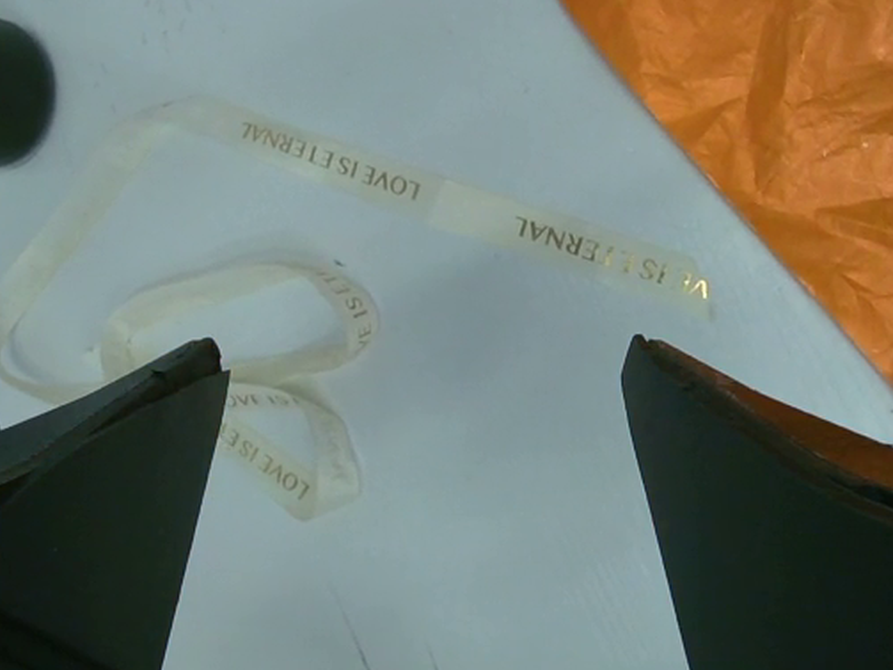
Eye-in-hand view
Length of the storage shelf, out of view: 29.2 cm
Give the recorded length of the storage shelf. 29.2 cm
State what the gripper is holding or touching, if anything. The gripper is open and isn't holding anything.
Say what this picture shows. A pale ribbon printed with "LOVE IS ETERNAL" lies loosely looped on a white surface between two dark gripper fingers.
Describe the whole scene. A cream-coloured ribbon with gold lettering lies across a white surface, curled into loops on the left and stretched out toward the right. Crinkled orange material fills the upper right corner, and a dark rounded object is partly visible at the upper left. Two dark gripper fingers reach in from the lower left and lower right.
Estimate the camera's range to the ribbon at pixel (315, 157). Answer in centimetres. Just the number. 38.5
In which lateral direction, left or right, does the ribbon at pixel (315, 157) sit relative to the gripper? left
